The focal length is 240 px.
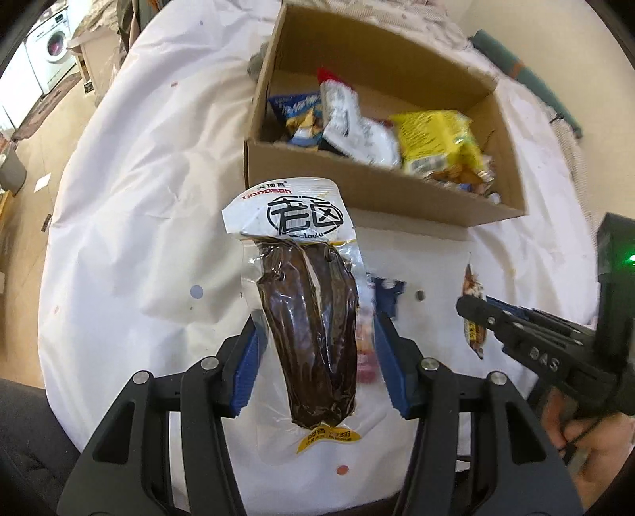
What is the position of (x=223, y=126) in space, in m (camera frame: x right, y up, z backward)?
(-0.107, 0.144, -0.233)

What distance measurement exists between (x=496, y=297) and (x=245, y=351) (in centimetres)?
29.9

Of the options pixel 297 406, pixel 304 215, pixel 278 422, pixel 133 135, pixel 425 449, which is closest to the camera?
pixel 425 449

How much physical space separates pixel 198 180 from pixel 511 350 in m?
0.276

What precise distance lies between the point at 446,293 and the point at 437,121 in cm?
16.9

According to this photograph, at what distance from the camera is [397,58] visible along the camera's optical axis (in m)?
0.205

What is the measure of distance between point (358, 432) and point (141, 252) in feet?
0.771

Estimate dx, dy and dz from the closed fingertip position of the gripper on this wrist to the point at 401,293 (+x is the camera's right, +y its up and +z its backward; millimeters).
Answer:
(76, -1, -84)

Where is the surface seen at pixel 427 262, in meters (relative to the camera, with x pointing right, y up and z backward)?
(0.111, -0.009, -0.233)

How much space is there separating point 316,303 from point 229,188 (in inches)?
6.19

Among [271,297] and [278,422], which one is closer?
[271,297]

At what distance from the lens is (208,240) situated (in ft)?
0.611

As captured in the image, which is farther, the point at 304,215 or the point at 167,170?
the point at 167,170

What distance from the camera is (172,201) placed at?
0.189m

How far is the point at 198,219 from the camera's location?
0.621ft

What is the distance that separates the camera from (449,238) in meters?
0.252

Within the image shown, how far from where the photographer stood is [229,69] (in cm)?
26.5

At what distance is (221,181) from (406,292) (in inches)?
7.86

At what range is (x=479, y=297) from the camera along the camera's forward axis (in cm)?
16.2

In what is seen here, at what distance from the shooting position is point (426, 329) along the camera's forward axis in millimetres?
208

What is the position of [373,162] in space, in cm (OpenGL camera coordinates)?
(4.7, 8.0, -19.7)

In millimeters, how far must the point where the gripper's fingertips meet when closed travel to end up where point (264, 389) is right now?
81

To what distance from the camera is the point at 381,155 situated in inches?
7.80

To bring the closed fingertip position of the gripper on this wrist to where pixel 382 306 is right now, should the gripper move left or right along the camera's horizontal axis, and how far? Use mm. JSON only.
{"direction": "right", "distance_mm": 53}

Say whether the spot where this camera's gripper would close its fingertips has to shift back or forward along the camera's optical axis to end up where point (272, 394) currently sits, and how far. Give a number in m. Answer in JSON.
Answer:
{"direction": "forward", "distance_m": 0.027}

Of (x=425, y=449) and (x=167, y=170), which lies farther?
(x=167, y=170)

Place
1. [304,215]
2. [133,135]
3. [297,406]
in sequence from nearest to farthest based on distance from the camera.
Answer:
1. [297,406]
2. [304,215]
3. [133,135]
